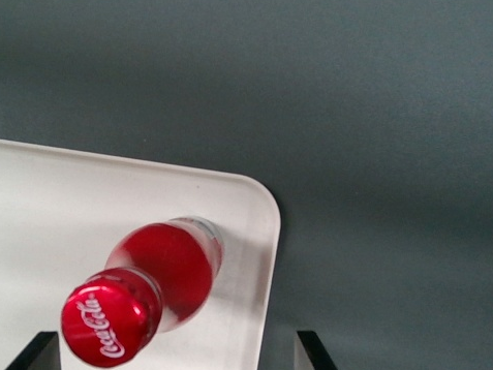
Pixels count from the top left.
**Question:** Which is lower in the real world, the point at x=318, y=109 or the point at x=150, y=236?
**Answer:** It's the point at x=318, y=109.

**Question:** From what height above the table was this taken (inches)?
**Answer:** The camera is at 11.9 in.

